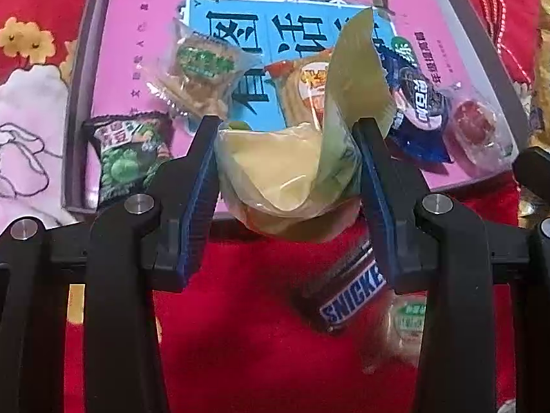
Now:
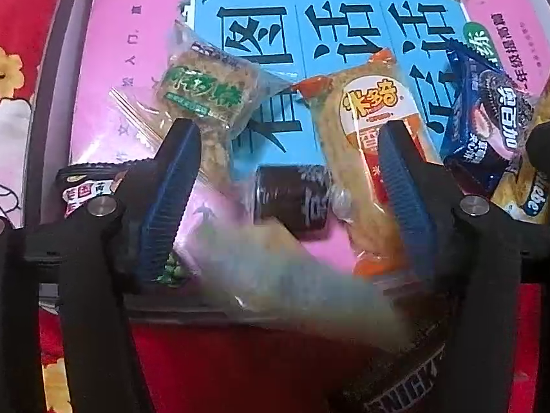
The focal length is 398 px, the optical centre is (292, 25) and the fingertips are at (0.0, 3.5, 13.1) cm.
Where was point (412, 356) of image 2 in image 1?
[354, 268]
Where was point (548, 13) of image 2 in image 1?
[461, 34]
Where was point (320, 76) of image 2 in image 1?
[284, 60]
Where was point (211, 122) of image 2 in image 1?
[215, 82]
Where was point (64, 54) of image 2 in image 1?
[92, 33]
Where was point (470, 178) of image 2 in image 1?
[396, 144]
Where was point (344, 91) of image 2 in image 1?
[302, 70]
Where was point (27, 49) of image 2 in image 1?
[56, 28]
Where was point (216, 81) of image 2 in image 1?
[214, 56]
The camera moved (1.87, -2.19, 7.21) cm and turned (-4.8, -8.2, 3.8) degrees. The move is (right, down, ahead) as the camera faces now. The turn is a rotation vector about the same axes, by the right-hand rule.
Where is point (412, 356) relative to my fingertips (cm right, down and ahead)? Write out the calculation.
Same point in image 1: (354, 268)
Lens distortion: too large to triangulate
Estimated depth ≈ 11.2 cm
Right of the camera ≈ 4.7 cm
Down from the camera ≈ 13.2 cm
From the fingertips = (right, down, depth) - fingertips = (4.7, 13.2, 11.2) - (0.0, 3.5, 13.1) = (4.7, 9.7, -1.9) cm
Would closing now pinch that exact spot? no
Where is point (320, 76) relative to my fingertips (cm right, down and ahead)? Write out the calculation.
Same point in image 1: (284, 60)
Lens distortion: small
Without the rotation = (284, 60) rotated by (4.8, 8.2, -3.8) degrees = (342, 25)
Parallax in y = 25 - 76 = -51 px
Pixels from centre = 25 - 25 = 0 px
Depth = (focal length · move down - pixels from centre · move ahead) / parallax = (398 · (-2.19) - 0 · 7.21) / (-51) = (-871.62 - 0) / (-51) = -871.62 / (-51) = 17.1 cm
Right of the camera = (x - centre x) · depth / focal length = (320 - 292) · 17.1 / 398 = 1.2 cm
Down from the camera = (y - centre y) · depth / focal length = (76 - 25) · 17.1 / 398 = 2.2 cm
From the fingertips = (right, down, depth) - fingertips = (1.2, 2.2, 17.1) - (0.0, 3.5, 13.1) = (1.2, -1.3, 4.0) cm
Would closing now pinch that exact spot? no
